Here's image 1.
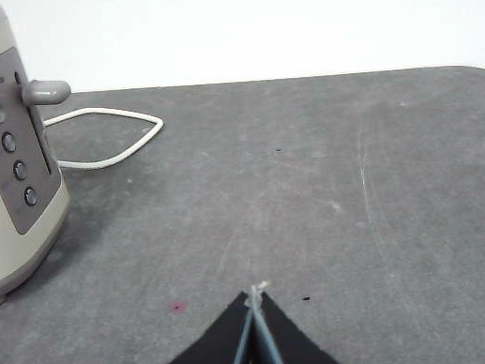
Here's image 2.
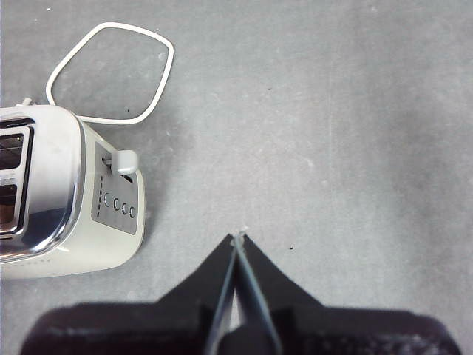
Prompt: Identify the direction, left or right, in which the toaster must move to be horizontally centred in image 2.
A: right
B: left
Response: A

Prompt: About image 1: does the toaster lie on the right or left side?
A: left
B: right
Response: A

